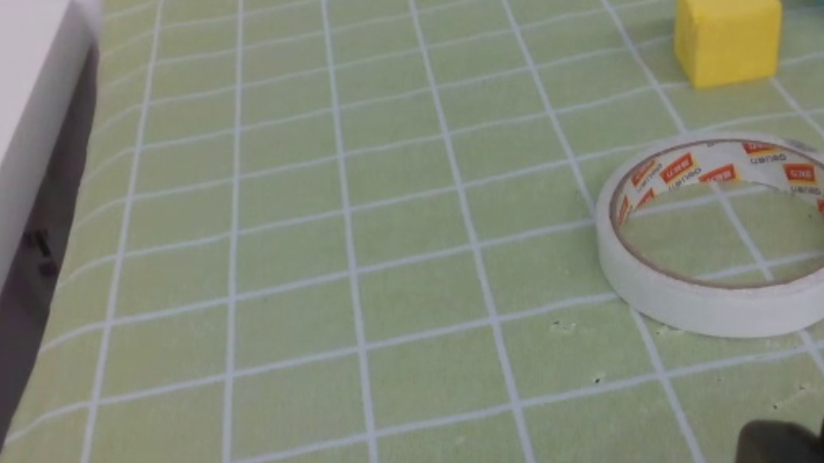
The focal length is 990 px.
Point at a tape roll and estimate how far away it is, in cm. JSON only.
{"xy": [685, 303], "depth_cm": 33.8}
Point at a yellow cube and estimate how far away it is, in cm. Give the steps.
Pixel: (729, 15)
Endpoints: (676, 37), (781, 19)
Size in the image = √((781 − 676)² + (37 − 19)²) = 107 px
Real size ≈ 4.7 cm
Distance from the camera = focal length × real size / size in the image = 990 × 4.7 / 107 = 43.5 cm
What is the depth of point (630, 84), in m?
0.469
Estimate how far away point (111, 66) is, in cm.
57.5
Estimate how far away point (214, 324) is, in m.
0.386
